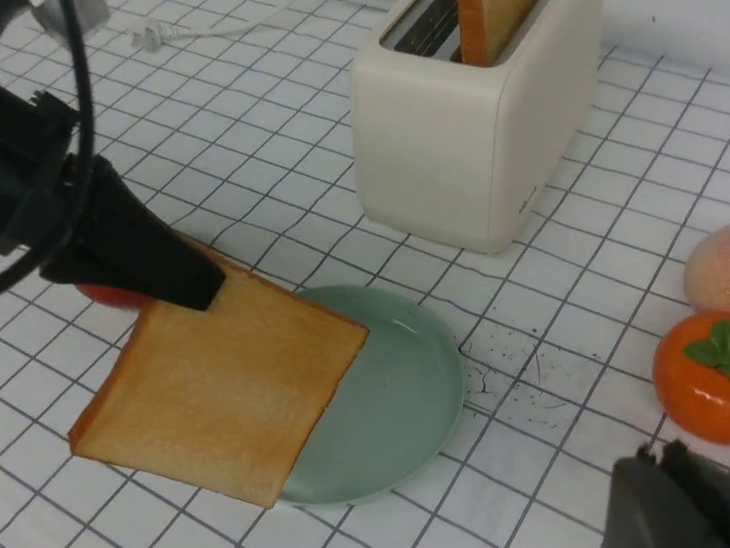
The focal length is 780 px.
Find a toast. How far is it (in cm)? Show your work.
Location: (206, 407)
Endpoints: (167, 476), (274, 284)
Apparent span = √((274 − 167)² + (476 − 284)²) = 220 px
Real span ≈ 11.6 cm
Distance = focal length × real span / apparent span = 780 × 11.6 / 220 = 41.1 cm
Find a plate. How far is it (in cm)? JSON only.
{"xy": [387, 424], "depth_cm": 53.2}
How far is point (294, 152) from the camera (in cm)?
75.5
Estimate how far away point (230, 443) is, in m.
0.42
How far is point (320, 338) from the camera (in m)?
0.42
